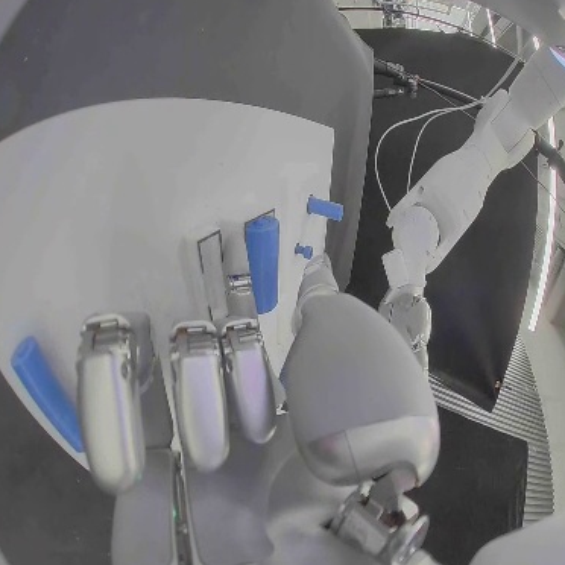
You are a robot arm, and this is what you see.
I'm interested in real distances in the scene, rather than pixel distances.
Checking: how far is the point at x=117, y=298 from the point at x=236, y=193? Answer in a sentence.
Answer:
The vector from the point at x=117, y=298 to the point at x=236, y=193 has a length of 9.7 centimetres.
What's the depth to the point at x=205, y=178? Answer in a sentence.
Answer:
The image puts the point at x=205, y=178 at a depth of 11.9 centimetres.
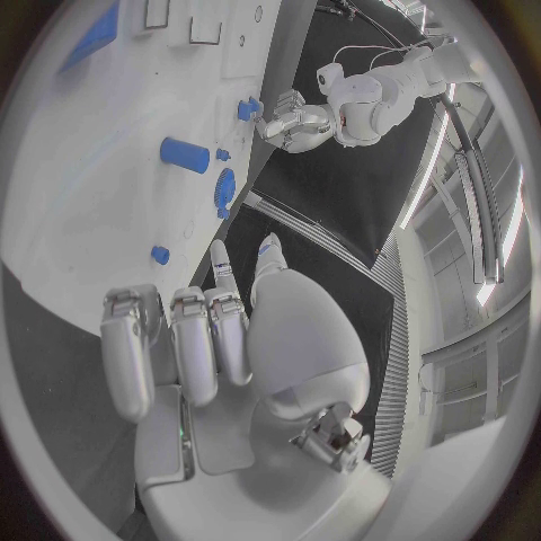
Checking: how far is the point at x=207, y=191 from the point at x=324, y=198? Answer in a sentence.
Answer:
The vector from the point at x=207, y=191 to the point at x=324, y=198 has a length of 98.4 centimetres.
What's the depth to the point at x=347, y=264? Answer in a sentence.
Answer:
The image puts the point at x=347, y=264 at a depth of 104.5 centimetres.
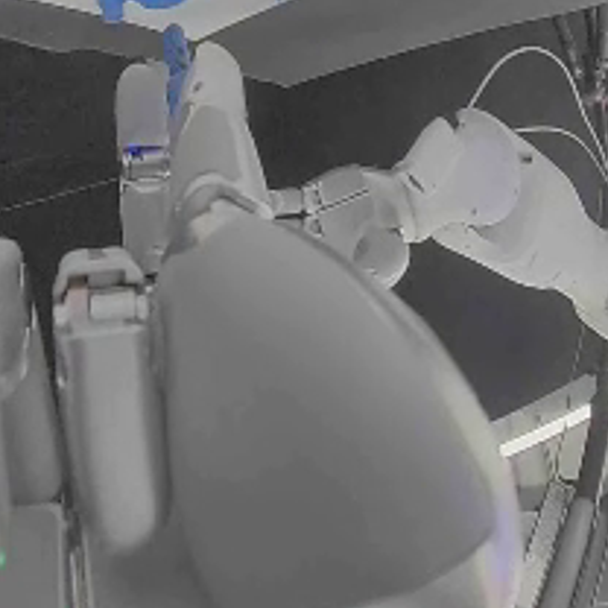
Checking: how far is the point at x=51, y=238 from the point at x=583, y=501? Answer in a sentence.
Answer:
The vector from the point at x=51, y=238 to the point at x=583, y=501 has a length of 103.1 centimetres.
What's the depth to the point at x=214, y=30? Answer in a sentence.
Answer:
The image puts the point at x=214, y=30 at a depth of 36.9 centimetres.
